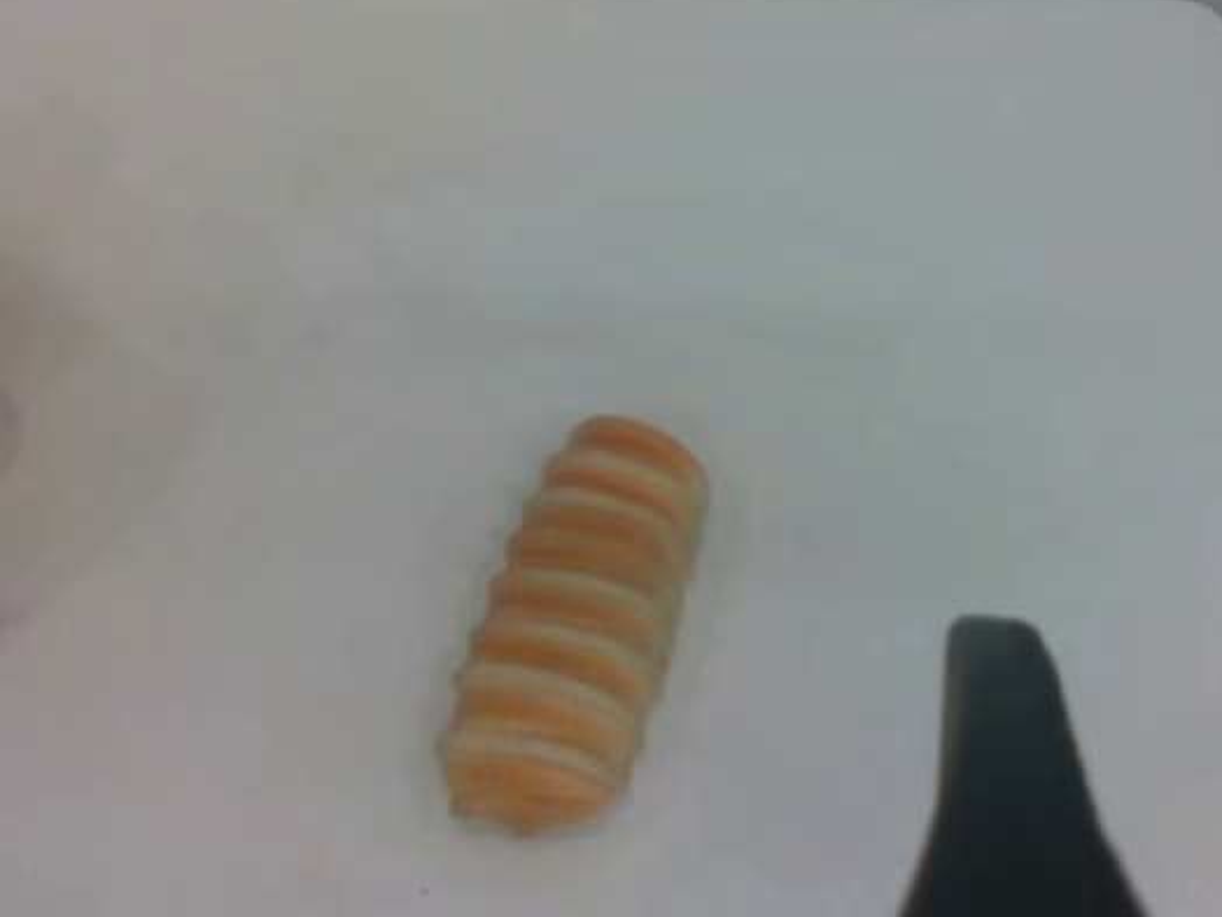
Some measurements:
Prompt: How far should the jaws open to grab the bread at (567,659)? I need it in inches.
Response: ~2.4in

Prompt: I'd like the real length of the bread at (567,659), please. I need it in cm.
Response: ~14.1cm

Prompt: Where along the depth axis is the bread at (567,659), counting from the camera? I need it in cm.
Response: ~44.9cm

